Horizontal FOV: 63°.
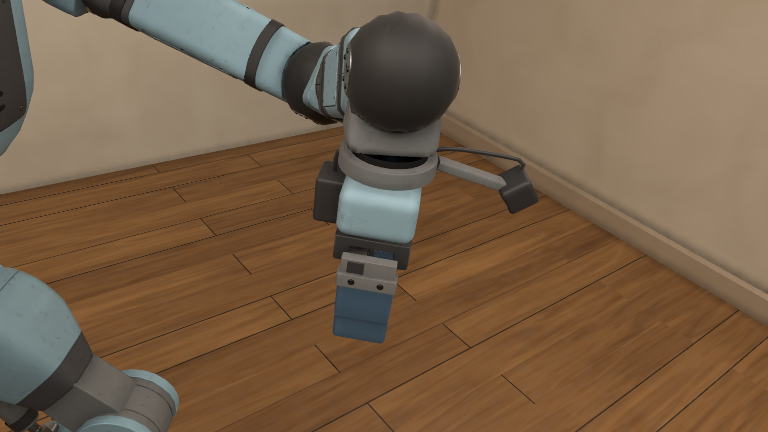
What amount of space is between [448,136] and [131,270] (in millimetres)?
1795

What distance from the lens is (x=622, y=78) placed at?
251.8cm

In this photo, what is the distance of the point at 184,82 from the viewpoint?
2.569 meters

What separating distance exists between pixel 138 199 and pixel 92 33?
0.621 meters

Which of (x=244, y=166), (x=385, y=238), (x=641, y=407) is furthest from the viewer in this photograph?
(x=244, y=166)

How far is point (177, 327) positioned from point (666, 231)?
1.891 meters

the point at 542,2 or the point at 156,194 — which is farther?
the point at 542,2

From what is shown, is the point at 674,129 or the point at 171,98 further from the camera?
the point at 171,98

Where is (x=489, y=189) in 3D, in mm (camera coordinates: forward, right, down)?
(2859, 479, -120)

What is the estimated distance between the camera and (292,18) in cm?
273.9

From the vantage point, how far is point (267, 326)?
75.68 inches

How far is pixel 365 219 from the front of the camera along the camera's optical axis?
1.370 ft

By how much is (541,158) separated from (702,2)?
947mm

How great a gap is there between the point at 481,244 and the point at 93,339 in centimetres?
140.4

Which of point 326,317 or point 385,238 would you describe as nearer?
point 385,238

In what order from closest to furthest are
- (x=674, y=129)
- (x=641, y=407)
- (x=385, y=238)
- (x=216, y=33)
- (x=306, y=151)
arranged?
(x=385, y=238) → (x=216, y=33) → (x=641, y=407) → (x=674, y=129) → (x=306, y=151)

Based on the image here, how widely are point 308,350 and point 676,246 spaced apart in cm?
152.6

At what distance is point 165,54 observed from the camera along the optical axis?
96.88 inches

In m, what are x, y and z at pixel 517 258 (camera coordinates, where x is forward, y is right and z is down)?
(2.415, 0.512, 0.163)

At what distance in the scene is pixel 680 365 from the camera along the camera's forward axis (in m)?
2.017

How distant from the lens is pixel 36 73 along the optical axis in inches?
86.71

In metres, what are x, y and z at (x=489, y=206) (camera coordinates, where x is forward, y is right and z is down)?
(2.727, 0.457, -0.041)

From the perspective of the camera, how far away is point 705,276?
94.09 inches
